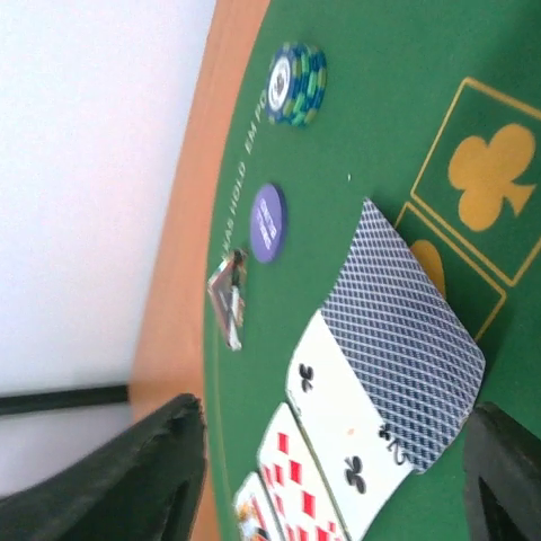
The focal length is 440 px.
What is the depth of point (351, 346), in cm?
18.4
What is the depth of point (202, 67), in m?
0.423
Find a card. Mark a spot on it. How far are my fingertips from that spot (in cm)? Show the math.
Where the fingertips would meet: pixel (340, 418), depth ≈ 9.6 cm
Card: pixel (362, 459), depth ≈ 17.6 cm
Forward = object depth − fingertip depth = 17.6 − 9.6 = 8.0 cm
Right of the fingertips ≈ 1.0 cm
Down from the fingertips ≈ 4.4 cm
Total distance = √(forward² + right² + down²) = √(8.0² + 1.0² + 4.4²) = 9.2 cm
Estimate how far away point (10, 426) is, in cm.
72.4
